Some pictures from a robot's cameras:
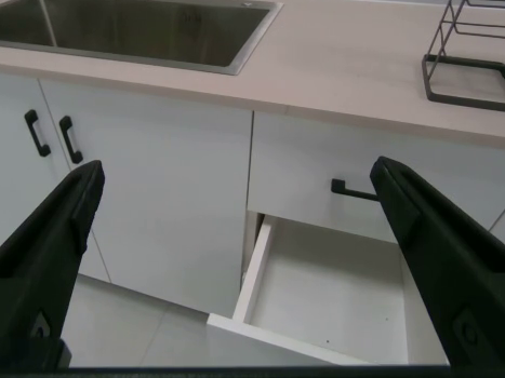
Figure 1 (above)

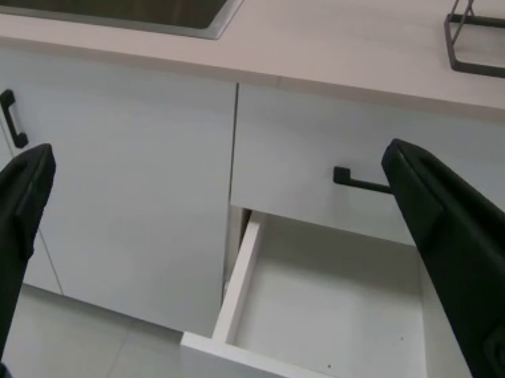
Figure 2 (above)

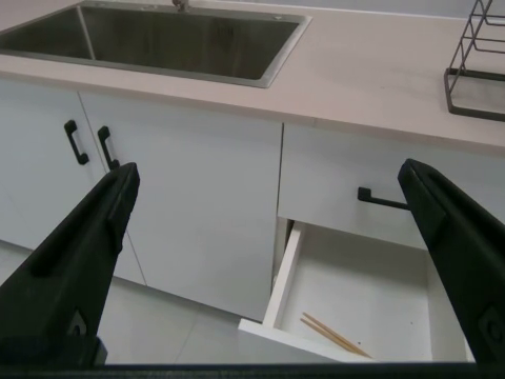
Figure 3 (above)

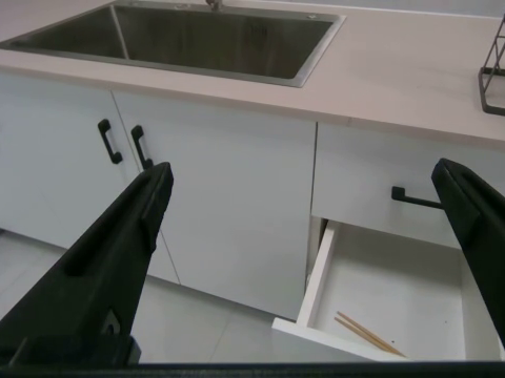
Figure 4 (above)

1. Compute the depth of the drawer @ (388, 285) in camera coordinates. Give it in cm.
It's 71.2 centimetres away.
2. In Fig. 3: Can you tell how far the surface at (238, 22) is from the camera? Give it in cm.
It's about 85.0 centimetres away.
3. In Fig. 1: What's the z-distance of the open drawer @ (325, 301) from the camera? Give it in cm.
About 71.7 centimetres.
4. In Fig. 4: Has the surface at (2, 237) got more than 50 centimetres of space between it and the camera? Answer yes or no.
yes
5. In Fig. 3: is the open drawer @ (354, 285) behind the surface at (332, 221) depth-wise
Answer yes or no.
yes
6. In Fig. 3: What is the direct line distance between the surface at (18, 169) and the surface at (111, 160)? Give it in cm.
I'd say 31.0 centimetres.
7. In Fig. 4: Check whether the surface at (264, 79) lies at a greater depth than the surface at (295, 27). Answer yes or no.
no
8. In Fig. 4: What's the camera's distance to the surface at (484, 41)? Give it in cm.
69.4 centimetres.
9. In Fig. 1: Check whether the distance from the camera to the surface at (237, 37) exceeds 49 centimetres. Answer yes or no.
yes
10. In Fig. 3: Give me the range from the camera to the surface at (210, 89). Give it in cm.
The surface at (210, 89) sits about 55.0 centimetres away.
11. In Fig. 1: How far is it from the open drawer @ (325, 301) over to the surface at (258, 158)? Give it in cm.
About 33.9 centimetres apart.
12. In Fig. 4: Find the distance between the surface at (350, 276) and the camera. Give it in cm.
Close to 73.1 centimetres.
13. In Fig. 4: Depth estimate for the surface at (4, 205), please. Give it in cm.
Approximately 105.9 centimetres.
